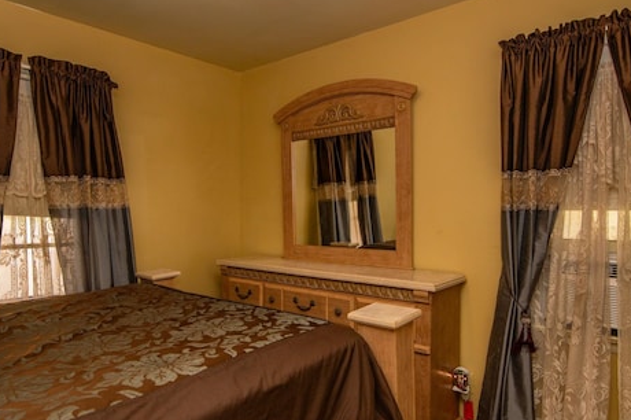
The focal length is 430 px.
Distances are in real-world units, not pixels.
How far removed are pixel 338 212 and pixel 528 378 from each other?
1472 mm

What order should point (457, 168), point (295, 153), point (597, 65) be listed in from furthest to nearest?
point (295, 153)
point (457, 168)
point (597, 65)

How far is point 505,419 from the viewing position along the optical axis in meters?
2.31

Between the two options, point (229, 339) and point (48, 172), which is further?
point (48, 172)

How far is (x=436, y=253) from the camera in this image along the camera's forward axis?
2.71 meters

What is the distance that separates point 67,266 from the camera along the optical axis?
2.41 m

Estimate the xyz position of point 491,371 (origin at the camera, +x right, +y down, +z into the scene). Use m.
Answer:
(0.93, 0.87, 2.39)

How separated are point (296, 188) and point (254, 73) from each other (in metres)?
1.14

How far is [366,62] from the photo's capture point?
298cm

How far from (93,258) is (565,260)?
2.62m

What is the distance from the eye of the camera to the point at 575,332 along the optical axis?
218 centimetres

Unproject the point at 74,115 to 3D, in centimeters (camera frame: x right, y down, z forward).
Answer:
(-149, -58, 249)

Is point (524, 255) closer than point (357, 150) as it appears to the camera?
Yes

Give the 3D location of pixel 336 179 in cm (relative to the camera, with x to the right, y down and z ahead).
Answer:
(14, -22, 308)

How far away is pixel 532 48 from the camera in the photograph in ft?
7.54

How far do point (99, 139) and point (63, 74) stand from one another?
42 cm

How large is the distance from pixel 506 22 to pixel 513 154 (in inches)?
29.5

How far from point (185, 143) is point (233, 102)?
0.67 meters

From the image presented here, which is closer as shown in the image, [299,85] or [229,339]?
[229,339]

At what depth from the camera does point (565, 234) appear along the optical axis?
227cm

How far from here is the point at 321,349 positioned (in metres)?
1.39

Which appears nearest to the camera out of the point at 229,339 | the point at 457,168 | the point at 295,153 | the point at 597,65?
the point at 229,339

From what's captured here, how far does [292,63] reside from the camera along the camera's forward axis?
339cm
